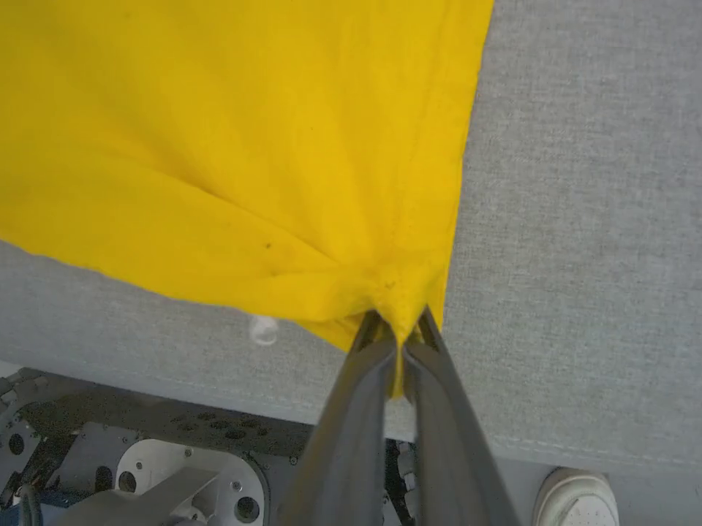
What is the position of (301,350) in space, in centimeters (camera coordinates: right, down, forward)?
(-2.0, 3.7, 15.5)

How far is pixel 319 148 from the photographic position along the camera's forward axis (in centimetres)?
13.4

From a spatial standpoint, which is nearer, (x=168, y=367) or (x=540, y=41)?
(x=540, y=41)

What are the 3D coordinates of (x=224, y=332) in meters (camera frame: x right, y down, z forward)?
(-0.054, 0.030, 0.163)

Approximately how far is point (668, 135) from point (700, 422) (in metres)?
0.111

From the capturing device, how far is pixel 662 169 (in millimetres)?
115

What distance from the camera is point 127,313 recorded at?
0.175m

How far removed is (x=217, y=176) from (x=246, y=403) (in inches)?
4.08

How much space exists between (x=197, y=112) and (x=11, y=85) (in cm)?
9.5

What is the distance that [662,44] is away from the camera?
0.114 meters

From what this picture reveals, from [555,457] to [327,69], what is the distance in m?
0.168

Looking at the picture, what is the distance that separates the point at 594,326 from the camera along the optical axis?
12.2 cm

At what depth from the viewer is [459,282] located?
0.130m

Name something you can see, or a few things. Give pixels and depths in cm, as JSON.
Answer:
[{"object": "garment", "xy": [209, 145], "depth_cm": 14.3}]

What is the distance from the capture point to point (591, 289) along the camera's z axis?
0.122 metres

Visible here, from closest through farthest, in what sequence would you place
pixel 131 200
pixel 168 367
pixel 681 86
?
pixel 681 86
pixel 131 200
pixel 168 367

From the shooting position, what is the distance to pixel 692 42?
112 millimetres

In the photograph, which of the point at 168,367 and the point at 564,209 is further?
the point at 168,367
